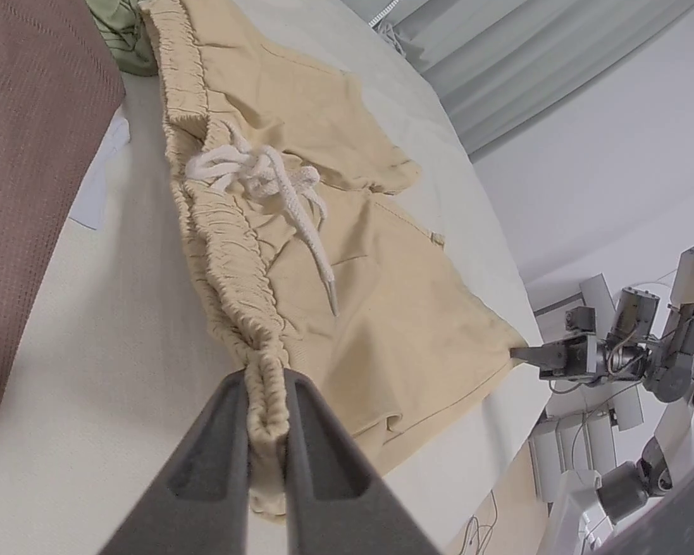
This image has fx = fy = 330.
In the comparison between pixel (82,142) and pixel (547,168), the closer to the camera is pixel (82,142).
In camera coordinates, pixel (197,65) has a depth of 16 cm.
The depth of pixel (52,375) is 11 cm.
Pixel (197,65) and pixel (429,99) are 134 cm apart.
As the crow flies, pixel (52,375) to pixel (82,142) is 12 cm.
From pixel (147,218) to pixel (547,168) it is 240 cm.
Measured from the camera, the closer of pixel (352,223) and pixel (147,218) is pixel (147,218).
